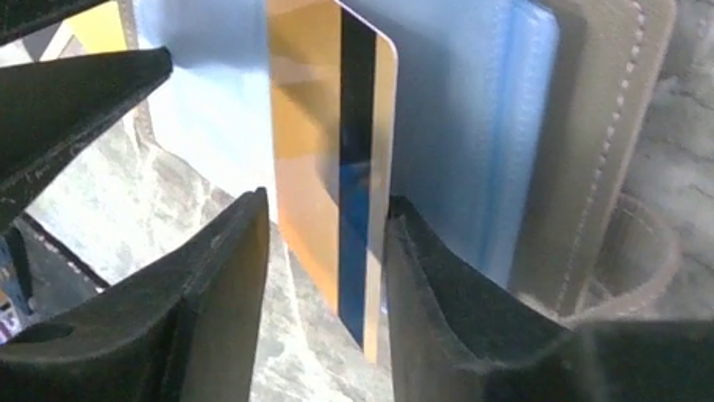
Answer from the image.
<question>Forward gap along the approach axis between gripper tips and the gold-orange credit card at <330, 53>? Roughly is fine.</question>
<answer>2 centimetres along the approach axis.</answer>
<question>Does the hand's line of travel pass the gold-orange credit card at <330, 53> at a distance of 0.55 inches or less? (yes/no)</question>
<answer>No</answer>
